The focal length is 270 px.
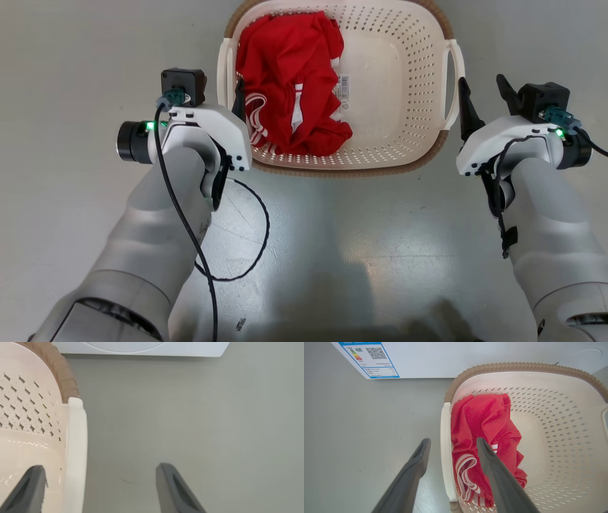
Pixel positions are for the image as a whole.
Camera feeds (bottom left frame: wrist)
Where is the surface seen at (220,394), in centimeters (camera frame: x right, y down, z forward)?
(8.3, -4.0, 36.8)

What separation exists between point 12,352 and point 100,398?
0.148 meters

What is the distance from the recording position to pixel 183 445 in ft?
1.087

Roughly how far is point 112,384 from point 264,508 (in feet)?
0.733

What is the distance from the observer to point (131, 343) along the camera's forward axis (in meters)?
0.329

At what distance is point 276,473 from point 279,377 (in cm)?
13.0

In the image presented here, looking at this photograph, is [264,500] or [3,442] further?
[264,500]

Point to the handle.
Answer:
[74,476]

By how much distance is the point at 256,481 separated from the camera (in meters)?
0.324

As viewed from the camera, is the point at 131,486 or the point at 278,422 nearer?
the point at 131,486

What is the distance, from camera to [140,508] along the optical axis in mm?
291

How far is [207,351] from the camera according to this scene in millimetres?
349

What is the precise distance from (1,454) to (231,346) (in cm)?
32.2

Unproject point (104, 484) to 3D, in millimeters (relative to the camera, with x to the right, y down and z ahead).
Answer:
(-51, 62, 292)

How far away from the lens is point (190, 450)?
0.330m

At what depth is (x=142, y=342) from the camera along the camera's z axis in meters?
0.328

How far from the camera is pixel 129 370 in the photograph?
0.363 meters
